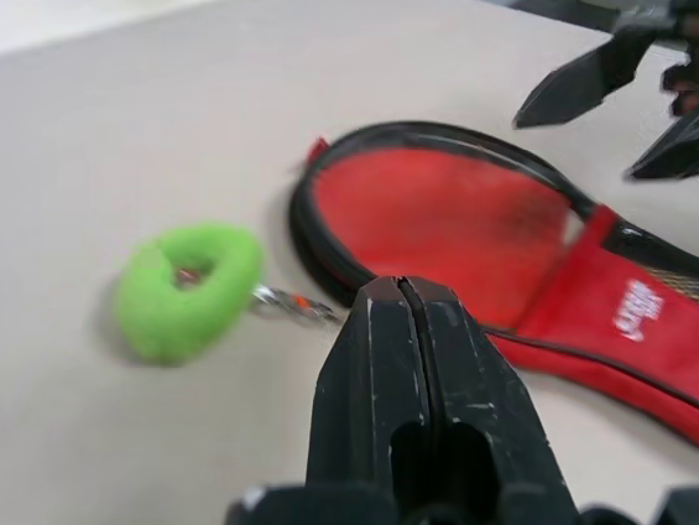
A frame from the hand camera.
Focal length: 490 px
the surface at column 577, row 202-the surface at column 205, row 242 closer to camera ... the surface at column 205, row 242
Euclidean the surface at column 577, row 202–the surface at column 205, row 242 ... 0.228 meters
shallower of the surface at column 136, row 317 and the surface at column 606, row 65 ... the surface at column 136, row 317
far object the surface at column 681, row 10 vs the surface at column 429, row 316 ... the surface at column 681, row 10
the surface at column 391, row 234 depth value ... 0.263 meters
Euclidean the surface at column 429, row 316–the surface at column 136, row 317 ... 0.156 meters
